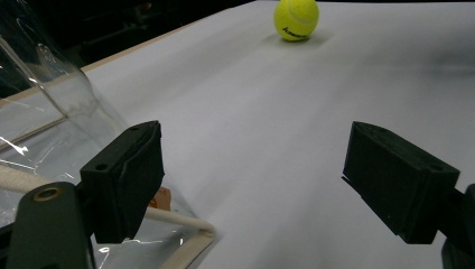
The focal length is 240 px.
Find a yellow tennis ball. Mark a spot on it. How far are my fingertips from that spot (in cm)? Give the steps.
Where the fingertips would meet: pixel (259, 139), depth ≈ 11.2 cm
Yellow tennis ball: pixel (297, 19), depth ≈ 34.0 cm
Forward = object depth − fingertip depth = 34.0 − 11.2 = 22.8 cm
Right of the fingertips ≈ 7.4 cm
Down from the fingertips ≈ -16.4 cm
Distance = √(forward² + right² + down²) = √(22.8² + 7.4² + (-16.4)²) = 29.0 cm
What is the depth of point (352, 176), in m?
0.094
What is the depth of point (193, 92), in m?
0.295
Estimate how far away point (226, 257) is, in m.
0.137
